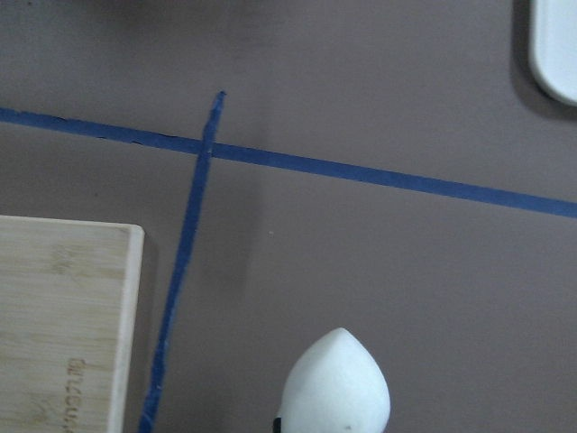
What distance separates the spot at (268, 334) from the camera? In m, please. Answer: The depth is 0.270 m.
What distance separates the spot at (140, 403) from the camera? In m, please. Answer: The depth is 0.267 m.
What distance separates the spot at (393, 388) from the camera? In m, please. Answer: The depth is 0.267 m.
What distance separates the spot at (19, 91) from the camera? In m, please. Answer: The depth is 0.287 m.
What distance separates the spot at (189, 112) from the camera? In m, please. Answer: The depth is 0.283 m.
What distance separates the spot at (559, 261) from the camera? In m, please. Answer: The depth is 0.271 m.
